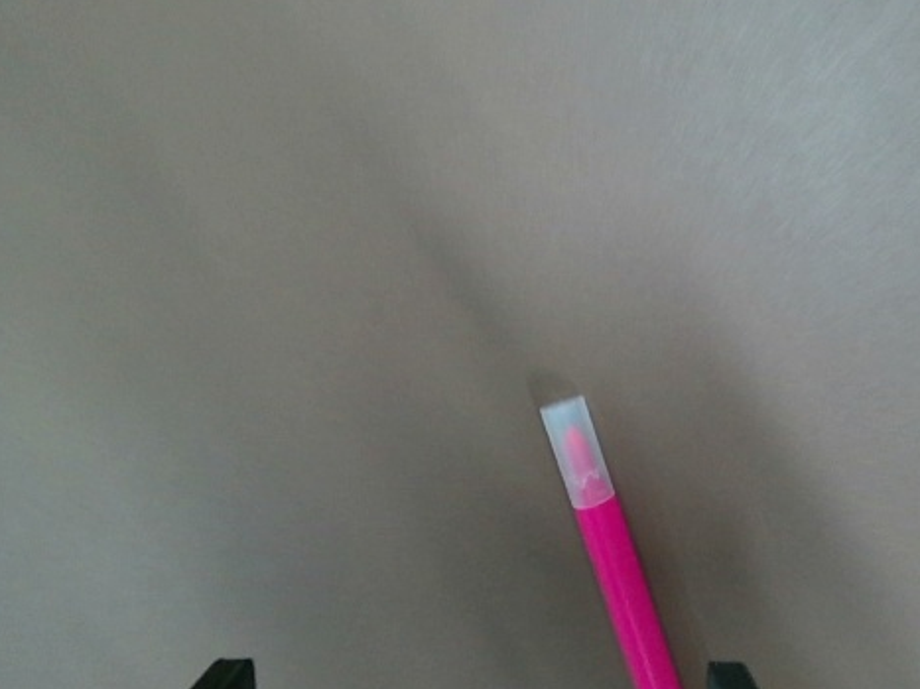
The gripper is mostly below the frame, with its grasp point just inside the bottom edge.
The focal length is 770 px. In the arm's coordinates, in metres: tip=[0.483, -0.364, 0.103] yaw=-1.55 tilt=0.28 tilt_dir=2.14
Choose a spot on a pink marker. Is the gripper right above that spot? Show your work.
Pink marker: pixel (597, 510)
Spot straight below the gripper: (574, 501)
Error right in the image ≈ 0.009 m
Error up in the image ≈ -0.002 m
Image right, in the arm's axes = (cos(yaw), sin(yaw)) = (cos(-1.55), sin(-1.55)) = (0.021, -1.000)
Image up, in the arm's axes = (-sin(yaw), cos(yaw)) = (1.000, 0.021)
Move = error right × image right + error up × image up = 0.009 × (0.021, -1.000) + (-0.002) × (1.000, 0.021) = (-0.002, -0.009) m
Goal = tip + move = (0.483, -0.364) + (-0.002, -0.009) = (0.481, -0.373) m
Distance to move = √((-0.002)² + (-0.009)²) = 0.009 m
Lined up (within 0.02 m)? 0.009 < 0.02, so yes
